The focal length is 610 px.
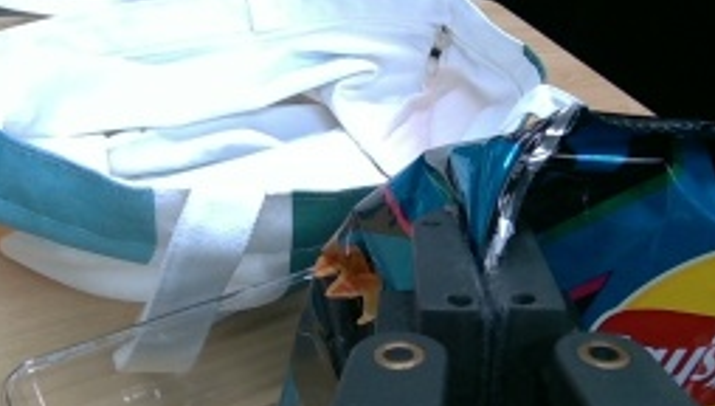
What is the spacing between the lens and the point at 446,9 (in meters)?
0.39

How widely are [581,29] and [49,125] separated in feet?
4.58

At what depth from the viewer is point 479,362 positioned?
0.08 meters

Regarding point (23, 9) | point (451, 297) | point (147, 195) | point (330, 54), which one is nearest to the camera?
point (451, 297)

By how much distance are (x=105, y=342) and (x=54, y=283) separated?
0.422 feet

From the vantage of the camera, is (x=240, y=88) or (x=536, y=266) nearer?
(x=536, y=266)

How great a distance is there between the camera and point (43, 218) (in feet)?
0.71

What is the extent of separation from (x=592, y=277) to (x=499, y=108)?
0.887 ft

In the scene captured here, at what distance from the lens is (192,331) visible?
0.718 ft

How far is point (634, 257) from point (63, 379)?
24.7 cm

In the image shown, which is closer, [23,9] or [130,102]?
[130,102]

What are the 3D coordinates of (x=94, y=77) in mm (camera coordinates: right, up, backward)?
(-152, 73, -369)

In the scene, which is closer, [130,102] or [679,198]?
[679,198]

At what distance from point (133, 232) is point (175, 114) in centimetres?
18.2

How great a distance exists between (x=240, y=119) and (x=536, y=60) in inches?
7.36

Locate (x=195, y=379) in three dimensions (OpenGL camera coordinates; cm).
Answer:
(-7.3, -8.0, -28.0)

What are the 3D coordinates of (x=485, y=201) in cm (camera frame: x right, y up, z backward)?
(2.2, 0.0, -10.5)

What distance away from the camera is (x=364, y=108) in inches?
16.44

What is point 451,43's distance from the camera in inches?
15.72

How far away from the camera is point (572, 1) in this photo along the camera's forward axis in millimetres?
1494

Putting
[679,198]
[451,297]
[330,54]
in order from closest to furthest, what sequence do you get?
[451,297]
[679,198]
[330,54]

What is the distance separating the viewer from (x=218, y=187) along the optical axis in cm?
21.0

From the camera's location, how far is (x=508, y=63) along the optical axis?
0.36 metres
